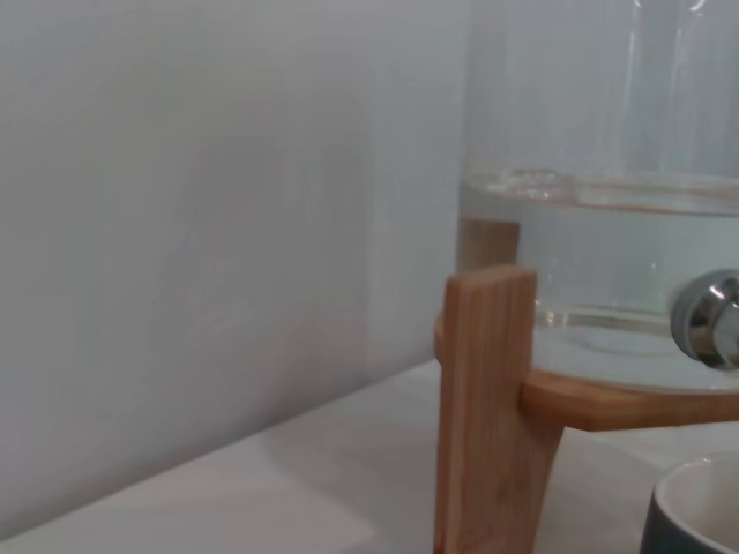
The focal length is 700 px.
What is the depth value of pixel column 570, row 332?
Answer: Around 10.1 in.
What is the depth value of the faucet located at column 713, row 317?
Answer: Around 9.0 in.
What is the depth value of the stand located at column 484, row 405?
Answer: Around 9.6 in.
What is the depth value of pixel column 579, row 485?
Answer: Around 15.0 in.
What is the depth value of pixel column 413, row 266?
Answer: Around 21.0 in.
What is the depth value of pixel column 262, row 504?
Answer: Around 13.9 in.
